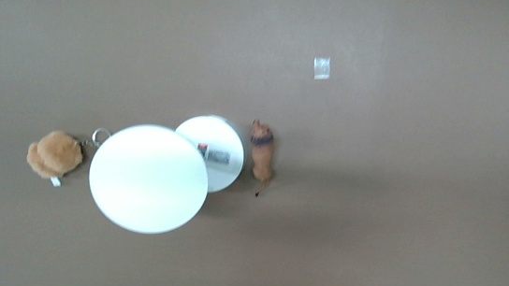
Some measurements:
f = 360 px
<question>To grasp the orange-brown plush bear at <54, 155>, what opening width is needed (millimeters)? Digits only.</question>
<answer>75</answer>
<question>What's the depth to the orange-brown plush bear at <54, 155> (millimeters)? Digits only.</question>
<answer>548</answer>
